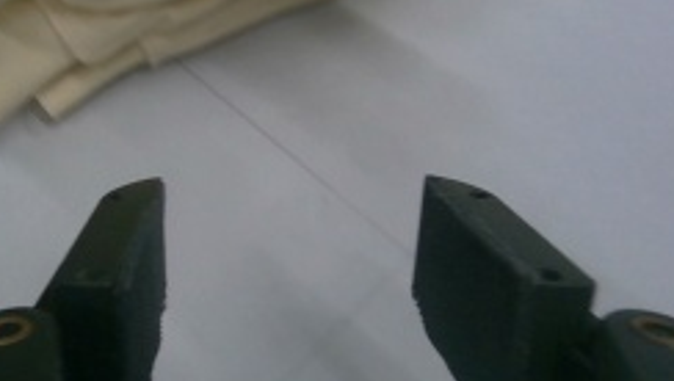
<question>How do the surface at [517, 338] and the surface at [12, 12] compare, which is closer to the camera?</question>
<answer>Between the surface at [12, 12] and the surface at [517, 338], the nearer to the camera turns out to be the surface at [517, 338].</answer>
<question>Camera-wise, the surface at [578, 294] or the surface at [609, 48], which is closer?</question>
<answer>Between the surface at [578, 294] and the surface at [609, 48], the lens is nearest to the surface at [578, 294].</answer>
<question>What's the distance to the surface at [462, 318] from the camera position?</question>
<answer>The surface at [462, 318] sits 0.091 m from the camera.</answer>
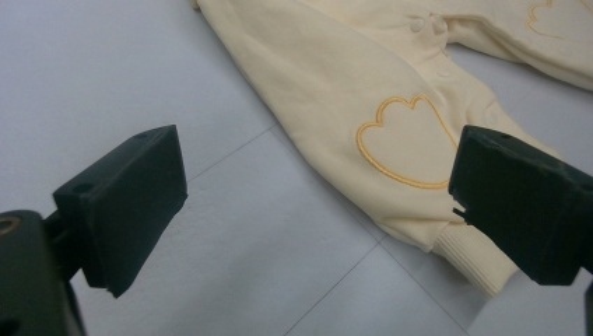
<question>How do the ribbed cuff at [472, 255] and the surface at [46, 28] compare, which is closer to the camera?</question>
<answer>Between the surface at [46, 28] and the ribbed cuff at [472, 255], the nearer to the camera turns out to be the ribbed cuff at [472, 255].</answer>
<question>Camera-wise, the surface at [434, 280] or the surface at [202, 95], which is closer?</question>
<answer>Between the surface at [434, 280] and the surface at [202, 95], the lens is nearest to the surface at [434, 280].</answer>
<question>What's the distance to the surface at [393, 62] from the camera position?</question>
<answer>The surface at [393, 62] sits 0.188 m from the camera.</answer>
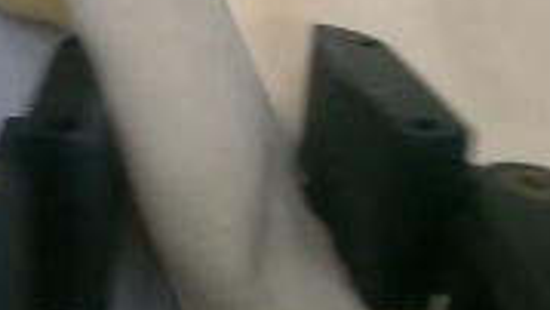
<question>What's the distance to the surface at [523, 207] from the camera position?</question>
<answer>The surface at [523, 207] sits 0.080 m from the camera.</answer>
